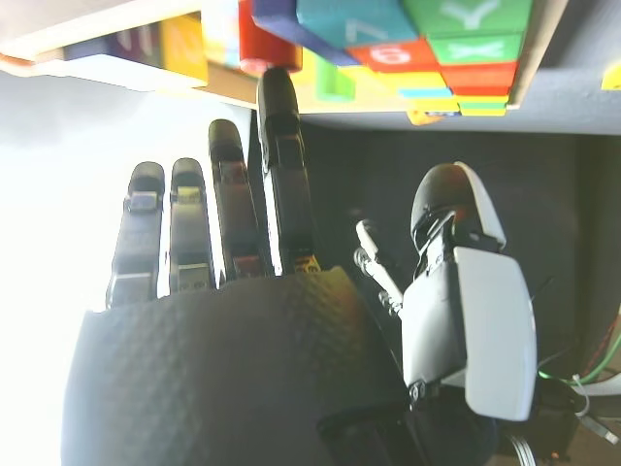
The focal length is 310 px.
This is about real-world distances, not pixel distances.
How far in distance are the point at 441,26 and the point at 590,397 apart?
561 mm

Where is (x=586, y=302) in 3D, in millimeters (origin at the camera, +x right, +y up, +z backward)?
(794, -153, -852)

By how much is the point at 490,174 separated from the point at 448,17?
883mm

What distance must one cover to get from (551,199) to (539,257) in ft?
0.541

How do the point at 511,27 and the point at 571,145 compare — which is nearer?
the point at 511,27

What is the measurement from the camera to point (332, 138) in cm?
85.0

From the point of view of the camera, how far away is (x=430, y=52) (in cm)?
11.1

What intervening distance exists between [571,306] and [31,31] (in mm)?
1170

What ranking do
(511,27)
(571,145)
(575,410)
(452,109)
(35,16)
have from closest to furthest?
1. (511,27)
2. (35,16)
3. (452,109)
4. (575,410)
5. (571,145)

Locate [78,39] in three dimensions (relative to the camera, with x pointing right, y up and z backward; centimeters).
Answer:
(-10.9, 9.8, -13.5)

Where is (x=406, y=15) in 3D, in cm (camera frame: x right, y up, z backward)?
(2.6, 6.5, -8.3)

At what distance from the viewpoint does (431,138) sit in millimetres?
830

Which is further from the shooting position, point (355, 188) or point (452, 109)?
point (355, 188)

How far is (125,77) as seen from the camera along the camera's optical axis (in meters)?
0.172

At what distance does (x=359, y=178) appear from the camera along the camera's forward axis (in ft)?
2.827

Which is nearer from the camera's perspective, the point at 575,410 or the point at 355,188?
the point at 575,410

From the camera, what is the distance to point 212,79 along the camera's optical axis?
10.35 inches

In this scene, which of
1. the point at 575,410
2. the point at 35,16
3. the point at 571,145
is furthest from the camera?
the point at 571,145

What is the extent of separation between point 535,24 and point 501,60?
17mm

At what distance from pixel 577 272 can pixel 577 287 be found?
1.79 inches

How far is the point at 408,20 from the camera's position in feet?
0.281

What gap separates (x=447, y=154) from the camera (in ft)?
2.733

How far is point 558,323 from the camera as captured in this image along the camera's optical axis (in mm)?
863
